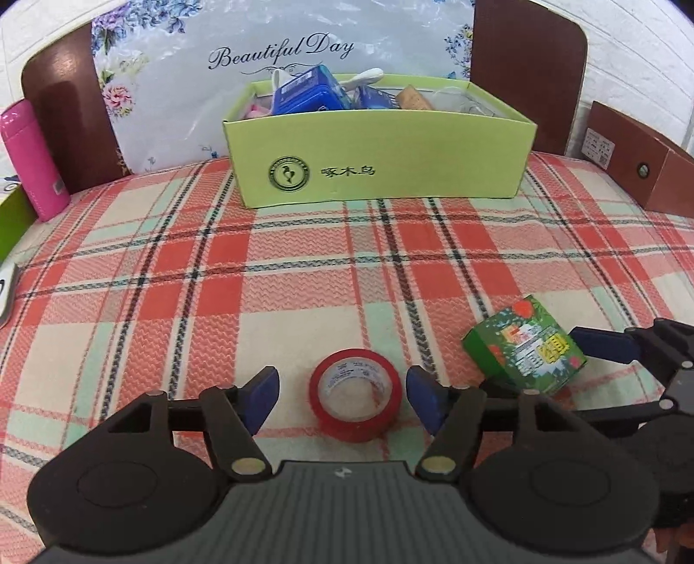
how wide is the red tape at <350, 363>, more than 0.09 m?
no
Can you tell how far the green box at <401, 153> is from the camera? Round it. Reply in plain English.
The distance from the camera to the green box at <401, 153> is 0.25 m.
